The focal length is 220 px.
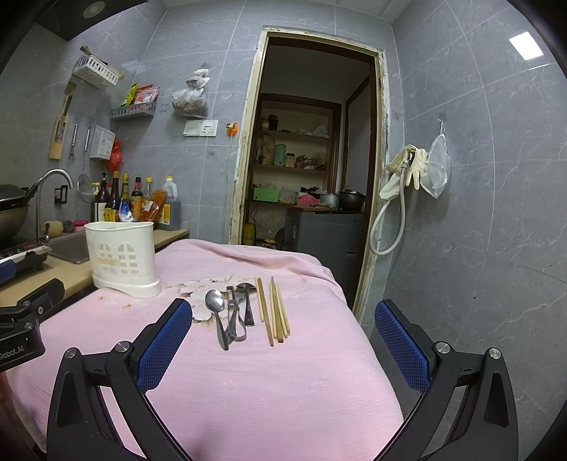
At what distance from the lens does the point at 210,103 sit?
0.90 meters

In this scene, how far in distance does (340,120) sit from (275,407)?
2465 millimetres

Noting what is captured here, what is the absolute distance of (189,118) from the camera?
90.2 cm

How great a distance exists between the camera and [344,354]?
0.24 metres

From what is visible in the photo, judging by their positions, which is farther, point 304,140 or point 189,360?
point 304,140

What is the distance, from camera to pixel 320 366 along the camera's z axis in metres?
0.22

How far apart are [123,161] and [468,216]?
1.59 m

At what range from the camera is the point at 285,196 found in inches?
89.05

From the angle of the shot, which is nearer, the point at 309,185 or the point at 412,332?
the point at 412,332

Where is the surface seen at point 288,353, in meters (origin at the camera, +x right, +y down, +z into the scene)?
(0.010, 0.147, 0.248)

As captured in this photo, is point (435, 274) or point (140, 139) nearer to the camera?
point (435, 274)

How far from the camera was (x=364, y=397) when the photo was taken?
17.3cm

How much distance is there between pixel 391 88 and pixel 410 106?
169 mm

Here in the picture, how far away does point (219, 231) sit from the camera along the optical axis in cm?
102.2

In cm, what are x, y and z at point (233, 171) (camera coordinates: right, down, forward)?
(-22.8, -30.8, 97.8)

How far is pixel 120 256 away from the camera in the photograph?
0.31 meters

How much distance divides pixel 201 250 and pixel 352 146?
1759 mm

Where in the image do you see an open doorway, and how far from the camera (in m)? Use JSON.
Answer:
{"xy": [312, 170], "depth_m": 2.237}
